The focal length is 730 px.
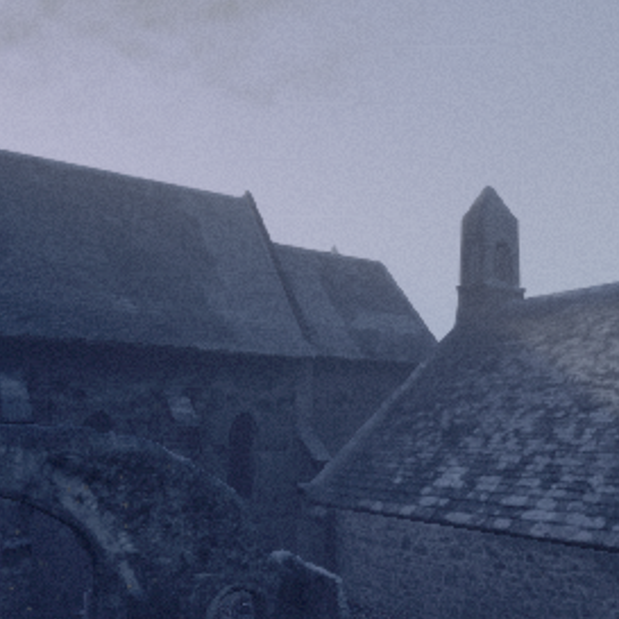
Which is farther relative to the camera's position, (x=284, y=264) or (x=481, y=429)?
(x=284, y=264)

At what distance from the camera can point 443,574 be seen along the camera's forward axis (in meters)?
16.0

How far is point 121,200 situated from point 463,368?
12.2 metres

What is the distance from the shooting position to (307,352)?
22.9 meters

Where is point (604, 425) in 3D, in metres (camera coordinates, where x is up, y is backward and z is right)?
(-2.58, -15.35, 6.47)

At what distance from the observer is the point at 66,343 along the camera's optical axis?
19.3 m

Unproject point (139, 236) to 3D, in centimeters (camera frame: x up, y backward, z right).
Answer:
(214, -2339, -525)

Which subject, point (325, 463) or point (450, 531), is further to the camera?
point (325, 463)

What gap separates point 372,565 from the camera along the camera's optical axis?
59.7 ft

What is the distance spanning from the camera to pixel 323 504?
20.1 meters

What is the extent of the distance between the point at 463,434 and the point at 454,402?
1.83 m

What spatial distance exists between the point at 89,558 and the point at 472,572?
8.16 metres

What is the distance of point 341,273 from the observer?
2838 cm

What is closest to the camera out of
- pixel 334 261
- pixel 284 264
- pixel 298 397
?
pixel 298 397

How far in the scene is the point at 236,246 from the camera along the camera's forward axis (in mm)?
25406

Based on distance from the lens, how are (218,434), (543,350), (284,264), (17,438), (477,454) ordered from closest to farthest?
1. (17,438)
2. (477,454)
3. (543,350)
4. (218,434)
5. (284,264)

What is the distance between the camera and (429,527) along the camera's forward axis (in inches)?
654

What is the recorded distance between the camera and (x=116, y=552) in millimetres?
14722

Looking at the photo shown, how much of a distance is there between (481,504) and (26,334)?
11653 mm

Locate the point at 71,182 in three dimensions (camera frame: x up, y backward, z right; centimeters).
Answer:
(385, -2378, -741)

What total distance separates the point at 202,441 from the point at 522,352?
9.51 metres

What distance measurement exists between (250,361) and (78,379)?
5.13 m
